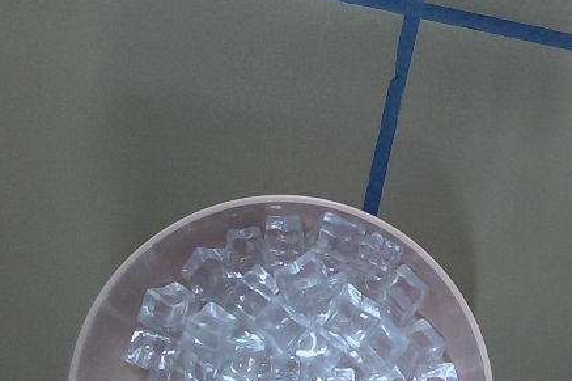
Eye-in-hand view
**Question:** With columns numbered from the left edge, is the column shift that would bring the ice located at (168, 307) to the centre negative or positive?
**Answer:** positive

**Question:** Which way should the ice be pushed to move it toward the nearest side edge of the photo, right or left?
**Answer:** left

